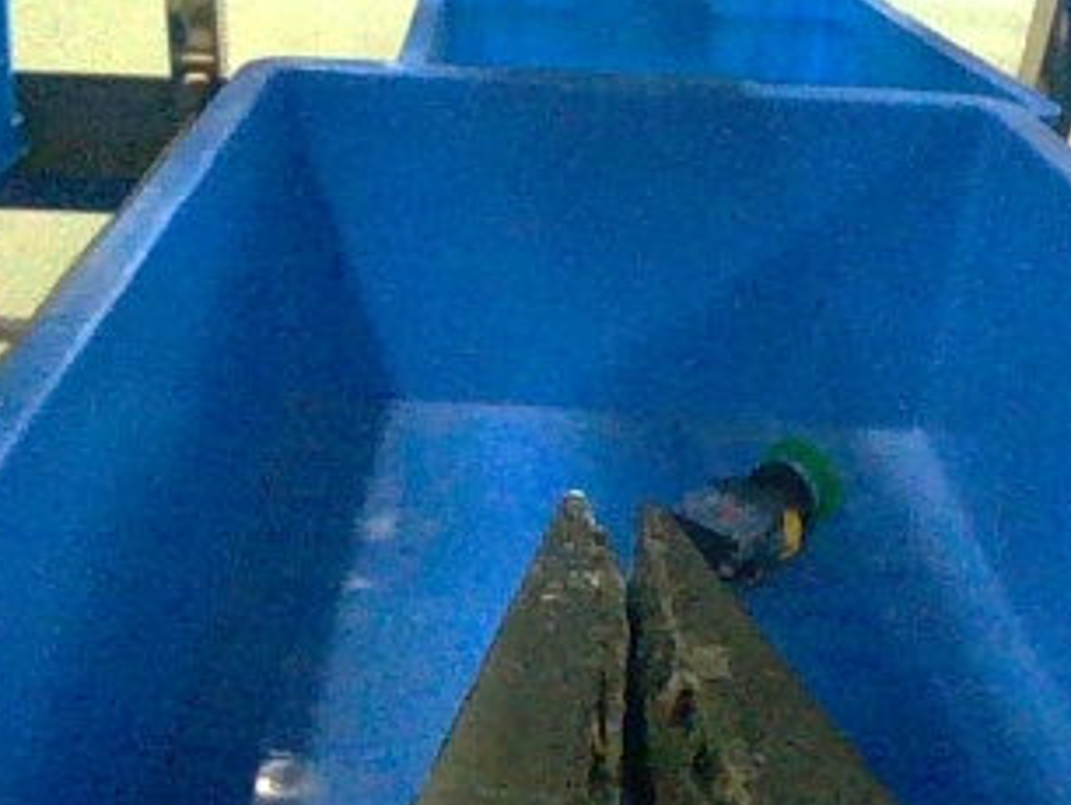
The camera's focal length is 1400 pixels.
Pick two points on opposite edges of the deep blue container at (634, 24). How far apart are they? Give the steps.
Real size ~ 36.0 cm
Edges: (419, 7), (966, 52)
Size in pixels = sqrt((966 - 419)**2 + (52 - 7)**2) = 549 px
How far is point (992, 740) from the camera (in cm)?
48.4
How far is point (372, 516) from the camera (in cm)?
59.2
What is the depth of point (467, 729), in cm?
7.5
